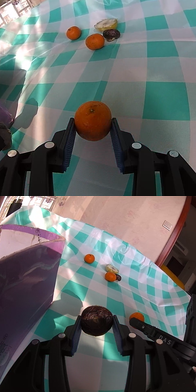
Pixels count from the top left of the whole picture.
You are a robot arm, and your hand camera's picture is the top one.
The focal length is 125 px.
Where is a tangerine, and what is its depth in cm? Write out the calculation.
Pixel: (93, 121)
Edge pixels: (74, 121), (111, 121)
Size in pixels = 111 - 74 = 37 px
True size ~ 3.3 cm
Depth = focal length * true size / size in pixels = 125 * 3.3 / 37 = 11.1 cm
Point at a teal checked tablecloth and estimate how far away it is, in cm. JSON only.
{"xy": [163, 94], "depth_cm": 13.7}
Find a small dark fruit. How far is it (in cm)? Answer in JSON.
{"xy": [111, 35], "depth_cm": 25.5}
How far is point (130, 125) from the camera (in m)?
0.130
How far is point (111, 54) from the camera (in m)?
0.235
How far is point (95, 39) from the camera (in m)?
0.245
